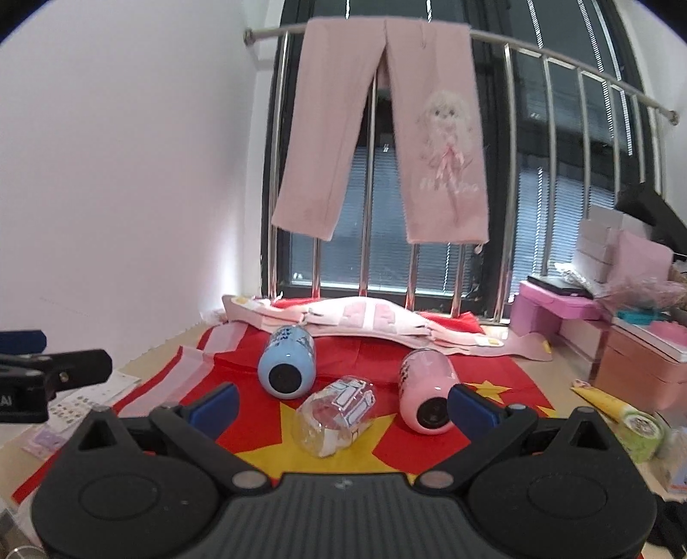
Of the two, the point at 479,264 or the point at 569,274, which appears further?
the point at 479,264

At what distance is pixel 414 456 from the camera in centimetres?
32.1

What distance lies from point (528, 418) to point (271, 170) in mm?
866

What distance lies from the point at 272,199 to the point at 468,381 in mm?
668

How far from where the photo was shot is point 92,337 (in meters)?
0.401

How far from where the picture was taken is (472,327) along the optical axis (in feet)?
2.484

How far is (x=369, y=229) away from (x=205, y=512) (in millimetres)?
811

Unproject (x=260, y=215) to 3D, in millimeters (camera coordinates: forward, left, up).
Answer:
(933, 267, 296)

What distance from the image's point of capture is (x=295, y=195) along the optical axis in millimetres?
733

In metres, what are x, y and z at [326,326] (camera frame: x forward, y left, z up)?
(0.654, 0.041, -0.032)

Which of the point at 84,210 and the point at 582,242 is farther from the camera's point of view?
the point at 582,242

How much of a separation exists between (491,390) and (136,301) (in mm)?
649

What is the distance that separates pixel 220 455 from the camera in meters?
0.063

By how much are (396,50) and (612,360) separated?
0.858 metres

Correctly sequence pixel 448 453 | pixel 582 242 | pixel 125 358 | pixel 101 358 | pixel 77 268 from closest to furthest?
pixel 101 358 → pixel 448 453 → pixel 77 268 → pixel 125 358 → pixel 582 242

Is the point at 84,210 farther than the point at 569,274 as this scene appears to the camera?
No

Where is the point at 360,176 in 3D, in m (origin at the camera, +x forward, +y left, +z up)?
(0.808, -0.036, 0.364)

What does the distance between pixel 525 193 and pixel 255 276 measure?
86.2cm

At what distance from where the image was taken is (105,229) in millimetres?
407

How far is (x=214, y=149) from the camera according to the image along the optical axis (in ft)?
2.285

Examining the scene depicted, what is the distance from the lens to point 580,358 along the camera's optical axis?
0.546 m

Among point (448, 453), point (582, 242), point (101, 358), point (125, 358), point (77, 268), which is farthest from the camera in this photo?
point (582, 242)

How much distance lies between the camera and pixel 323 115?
674mm
